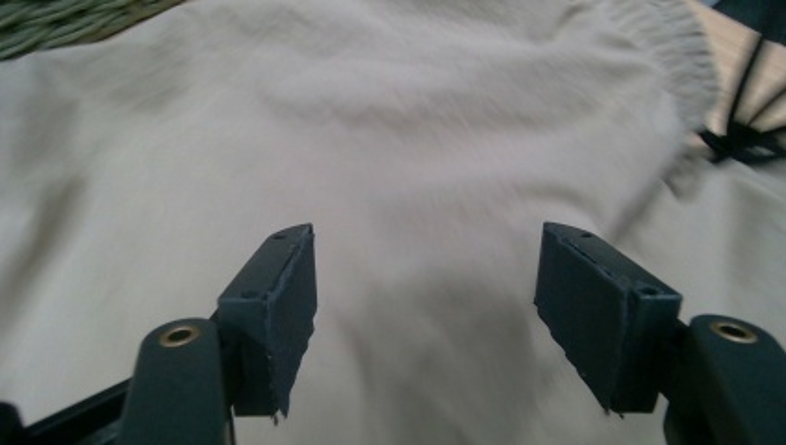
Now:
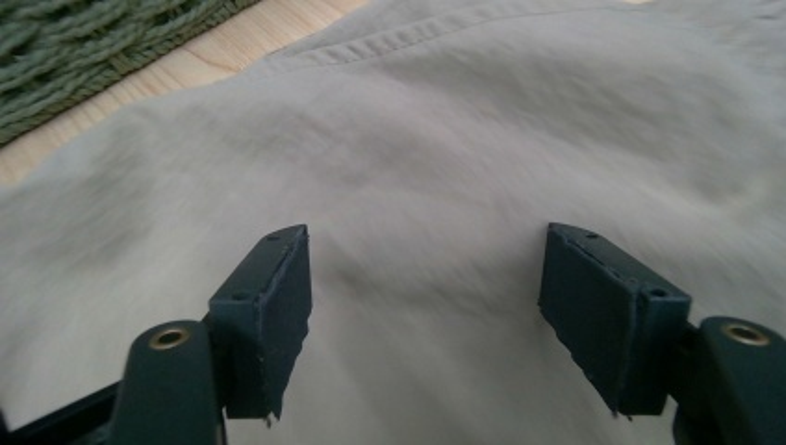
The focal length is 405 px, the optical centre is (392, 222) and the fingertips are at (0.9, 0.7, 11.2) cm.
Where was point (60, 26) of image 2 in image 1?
out of view
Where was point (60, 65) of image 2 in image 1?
[95, 5]
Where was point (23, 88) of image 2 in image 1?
[64, 20]
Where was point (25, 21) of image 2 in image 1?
out of view
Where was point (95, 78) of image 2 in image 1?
[116, 20]
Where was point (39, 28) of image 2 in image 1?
out of view
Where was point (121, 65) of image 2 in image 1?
[138, 12]
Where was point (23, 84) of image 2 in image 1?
[64, 17]
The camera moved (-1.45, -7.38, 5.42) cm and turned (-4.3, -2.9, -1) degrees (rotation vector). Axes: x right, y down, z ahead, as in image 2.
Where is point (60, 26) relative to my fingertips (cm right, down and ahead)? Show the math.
Match in image 1: out of view, so can't triangulate
Estimated depth ≈ 13.7 cm
Right of the camera ≈ -11.4 cm
Down from the camera ≈ -6.7 cm
From the fingertips = (right, down, depth) − fingertips = (-11.4, -6.7, 13.7) − (0.9, 0.7, 11.2) = (-12.3, -7.4, 2.5) cm
Is that point where the fingertips would close? no
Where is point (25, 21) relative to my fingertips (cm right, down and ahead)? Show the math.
Match in image 1: out of view, so can't triangulate
Estimated depth ≈ 13.0 cm
Right of the camera = (x − centre x) × depth / focal length = (25 − 392) × 13.0 / 405 = -11.8 cm
Down from the camera = (y − centre y) × depth / focal length = (21 − 222) × 13.0 / 405 = -6.5 cm
From the fingertips = (right, down, depth) − fingertips = (-11.8, -6.5, 13.0) − (0.9, 0.7, 11.2) = (-12.7, -7.2, 1.8) cm
Is that point where the fingertips would close? no
